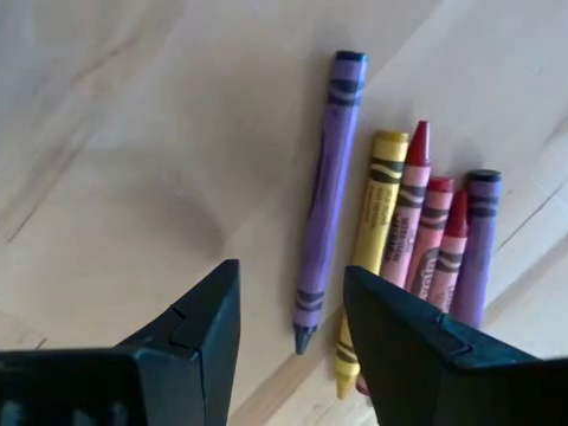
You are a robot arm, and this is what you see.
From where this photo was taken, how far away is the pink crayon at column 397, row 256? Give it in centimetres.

11.7

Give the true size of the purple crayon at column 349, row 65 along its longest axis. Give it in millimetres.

92

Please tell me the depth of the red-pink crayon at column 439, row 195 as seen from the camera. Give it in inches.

4.4

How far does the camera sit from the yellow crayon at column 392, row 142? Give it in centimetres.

10.6

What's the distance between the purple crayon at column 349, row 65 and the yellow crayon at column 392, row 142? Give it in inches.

0.9

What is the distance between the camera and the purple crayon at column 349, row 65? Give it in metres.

0.099

